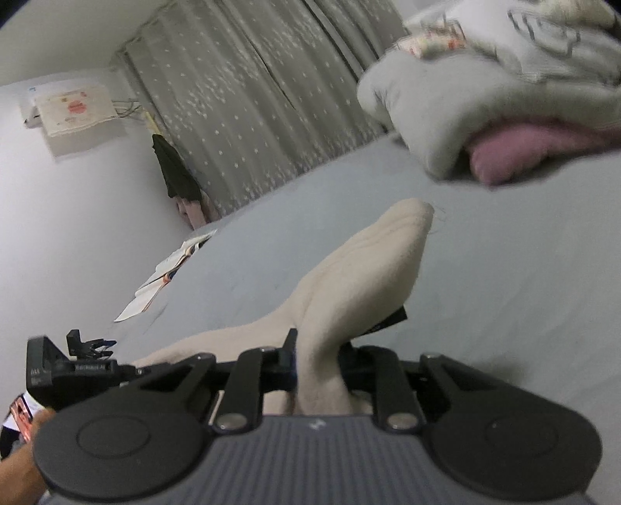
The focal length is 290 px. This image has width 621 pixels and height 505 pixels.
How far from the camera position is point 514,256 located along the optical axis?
245mm

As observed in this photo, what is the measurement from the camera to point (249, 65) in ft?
6.287

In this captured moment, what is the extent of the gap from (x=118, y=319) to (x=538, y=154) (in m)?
1.493

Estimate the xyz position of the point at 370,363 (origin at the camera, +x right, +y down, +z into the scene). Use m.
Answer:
(0.018, 0.031, 0.090)

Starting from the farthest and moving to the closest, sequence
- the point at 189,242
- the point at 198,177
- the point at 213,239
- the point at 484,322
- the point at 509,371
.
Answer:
the point at 198,177 > the point at 189,242 > the point at 213,239 > the point at 484,322 > the point at 509,371

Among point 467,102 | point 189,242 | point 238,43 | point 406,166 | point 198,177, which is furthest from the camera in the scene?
point 198,177

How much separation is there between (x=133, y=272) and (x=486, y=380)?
2.318 metres

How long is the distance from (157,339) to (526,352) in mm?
689

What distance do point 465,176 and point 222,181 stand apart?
2.415 m

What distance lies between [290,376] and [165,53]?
3072mm

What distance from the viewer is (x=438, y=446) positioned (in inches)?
1.74

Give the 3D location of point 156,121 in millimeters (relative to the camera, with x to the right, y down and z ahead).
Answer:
(-1572, -1432, 2240)

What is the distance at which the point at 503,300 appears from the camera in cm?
21.5

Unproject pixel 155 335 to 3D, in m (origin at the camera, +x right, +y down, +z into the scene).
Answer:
(-0.403, 0.168, 0.629)

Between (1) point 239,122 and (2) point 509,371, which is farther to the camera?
(1) point 239,122

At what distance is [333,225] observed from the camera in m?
0.591

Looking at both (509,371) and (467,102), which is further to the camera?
(467,102)

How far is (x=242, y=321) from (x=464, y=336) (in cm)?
33.3

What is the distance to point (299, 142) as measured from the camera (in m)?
2.206

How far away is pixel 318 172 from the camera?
4.163ft

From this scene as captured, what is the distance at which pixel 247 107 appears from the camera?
6.943 feet

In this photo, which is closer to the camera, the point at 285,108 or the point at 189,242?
the point at 189,242

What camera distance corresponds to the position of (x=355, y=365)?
0.300 feet
